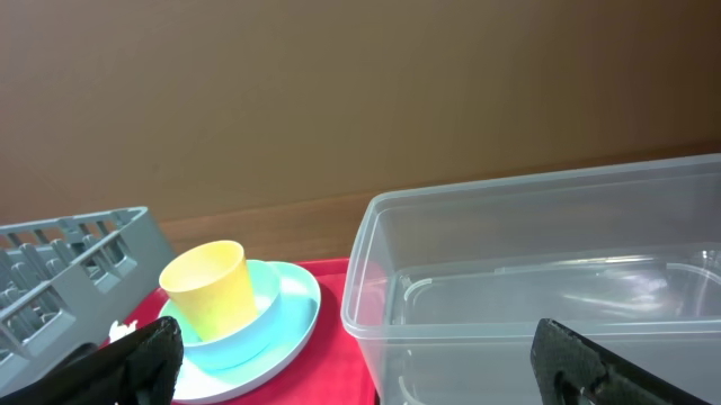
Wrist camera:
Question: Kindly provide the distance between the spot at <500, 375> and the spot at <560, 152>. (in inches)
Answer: 18.4 in

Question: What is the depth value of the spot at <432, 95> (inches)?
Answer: 21.9 in

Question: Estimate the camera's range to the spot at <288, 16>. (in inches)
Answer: 20.5 in

